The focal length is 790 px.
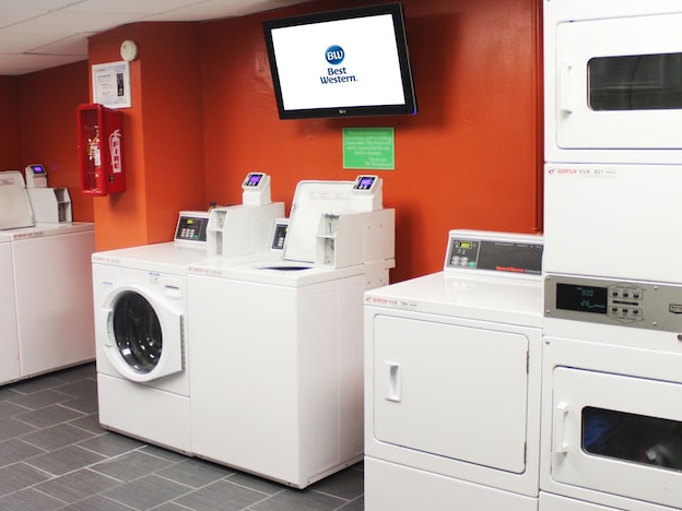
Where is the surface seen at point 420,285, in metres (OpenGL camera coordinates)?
(0.33, -0.12, -3.35)

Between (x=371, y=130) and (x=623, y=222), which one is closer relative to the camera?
(x=623, y=222)

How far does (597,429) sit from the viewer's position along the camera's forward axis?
2.78m

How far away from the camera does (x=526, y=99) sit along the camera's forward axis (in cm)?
357

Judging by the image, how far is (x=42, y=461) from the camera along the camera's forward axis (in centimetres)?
412

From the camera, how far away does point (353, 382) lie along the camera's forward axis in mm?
3913

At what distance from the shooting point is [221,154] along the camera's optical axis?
4970mm

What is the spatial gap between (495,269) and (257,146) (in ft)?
6.14

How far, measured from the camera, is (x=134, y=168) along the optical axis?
477 centimetres

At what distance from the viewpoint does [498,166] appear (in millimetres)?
3713

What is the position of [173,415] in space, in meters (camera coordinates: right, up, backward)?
(-0.88, -0.84, -4.15)

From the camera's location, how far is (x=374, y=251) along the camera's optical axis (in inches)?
156

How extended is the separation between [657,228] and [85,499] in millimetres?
2728

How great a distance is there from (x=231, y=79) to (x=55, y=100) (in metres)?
2.38

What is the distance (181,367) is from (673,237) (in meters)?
2.48

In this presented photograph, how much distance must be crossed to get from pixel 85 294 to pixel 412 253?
2.81 meters

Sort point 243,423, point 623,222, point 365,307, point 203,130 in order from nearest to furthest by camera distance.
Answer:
point 623,222
point 365,307
point 243,423
point 203,130

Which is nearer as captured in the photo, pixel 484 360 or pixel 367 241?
pixel 484 360

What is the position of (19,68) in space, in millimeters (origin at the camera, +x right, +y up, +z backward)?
(-2647, 1541, -6364)

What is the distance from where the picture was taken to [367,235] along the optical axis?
390 centimetres

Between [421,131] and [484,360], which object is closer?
[484,360]

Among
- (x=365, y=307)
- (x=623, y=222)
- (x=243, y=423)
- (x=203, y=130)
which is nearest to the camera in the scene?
(x=623, y=222)

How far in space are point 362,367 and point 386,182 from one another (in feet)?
3.19
